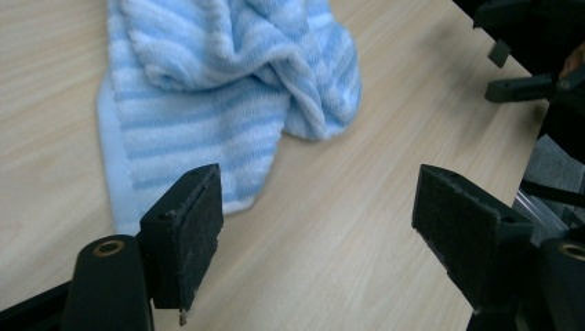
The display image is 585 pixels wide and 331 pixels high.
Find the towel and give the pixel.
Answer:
(221, 90)

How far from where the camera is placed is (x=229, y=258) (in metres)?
0.17

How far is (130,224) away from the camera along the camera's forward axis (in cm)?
15.9

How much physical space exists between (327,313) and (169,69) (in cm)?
16.6

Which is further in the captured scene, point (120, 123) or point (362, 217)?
point (362, 217)

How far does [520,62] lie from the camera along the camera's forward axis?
0.39m

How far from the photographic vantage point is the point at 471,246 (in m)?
0.07

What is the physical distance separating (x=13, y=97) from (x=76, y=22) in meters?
0.06

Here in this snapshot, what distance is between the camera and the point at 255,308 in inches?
6.48

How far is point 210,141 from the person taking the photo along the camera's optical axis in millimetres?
188

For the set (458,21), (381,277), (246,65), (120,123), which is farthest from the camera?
(458,21)

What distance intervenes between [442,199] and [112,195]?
0.16m

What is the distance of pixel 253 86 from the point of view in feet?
0.61

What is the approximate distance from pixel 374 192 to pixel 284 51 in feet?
0.40

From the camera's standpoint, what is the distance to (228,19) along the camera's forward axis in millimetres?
161

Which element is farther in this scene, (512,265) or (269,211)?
(269,211)

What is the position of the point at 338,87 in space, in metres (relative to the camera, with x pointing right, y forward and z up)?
(0.031, 0.204, 0.053)

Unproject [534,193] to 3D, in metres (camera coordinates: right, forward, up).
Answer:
(1.017, 1.248, -0.117)
